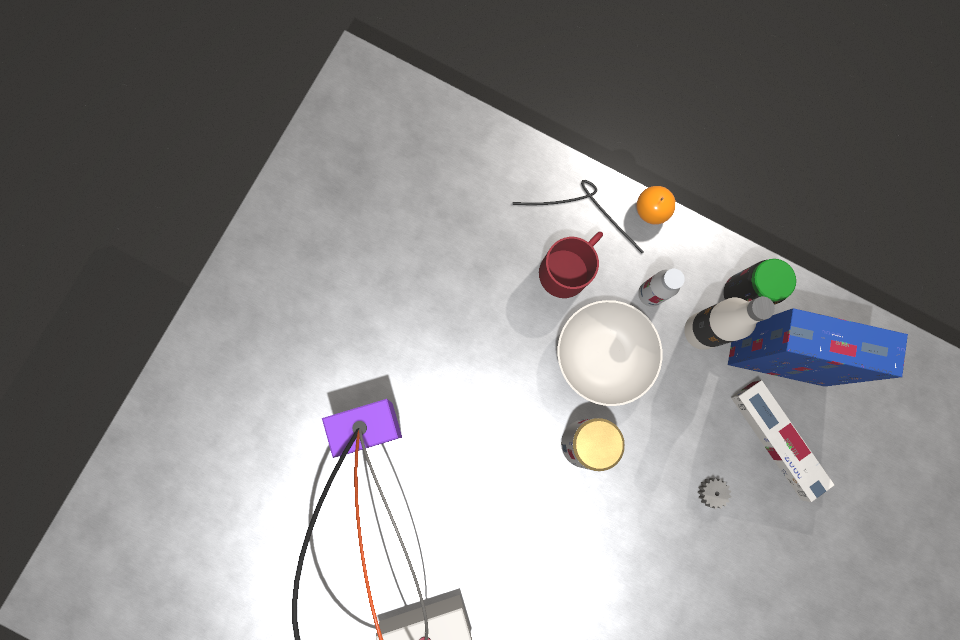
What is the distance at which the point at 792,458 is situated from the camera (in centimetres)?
119.0

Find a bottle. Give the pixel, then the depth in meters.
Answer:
[661, 287], 1.149 meters

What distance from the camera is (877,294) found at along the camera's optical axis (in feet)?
6.817

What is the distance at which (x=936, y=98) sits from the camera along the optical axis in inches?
85.44

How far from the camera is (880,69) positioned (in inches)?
85.54

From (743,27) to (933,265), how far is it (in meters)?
0.826

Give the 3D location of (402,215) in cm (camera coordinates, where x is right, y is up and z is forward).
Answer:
(-12.3, 16.6, 124.3)

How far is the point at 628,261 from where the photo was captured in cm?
125.5

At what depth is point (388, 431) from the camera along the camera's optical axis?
1.040 meters

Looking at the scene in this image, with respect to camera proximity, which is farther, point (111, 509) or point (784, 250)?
point (784, 250)

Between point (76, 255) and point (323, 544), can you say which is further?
point (76, 255)

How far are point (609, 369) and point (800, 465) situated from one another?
0.321 meters

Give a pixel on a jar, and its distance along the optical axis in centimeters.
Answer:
[762, 282], 113.4 centimeters

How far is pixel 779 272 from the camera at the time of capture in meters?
1.137

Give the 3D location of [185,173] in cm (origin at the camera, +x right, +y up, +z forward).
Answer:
(-75.7, 37.7, 201.2)

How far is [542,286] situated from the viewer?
124.0cm

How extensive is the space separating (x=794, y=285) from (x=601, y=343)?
0.967ft

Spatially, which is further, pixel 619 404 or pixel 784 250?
pixel 784 250

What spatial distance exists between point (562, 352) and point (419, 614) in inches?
17.09
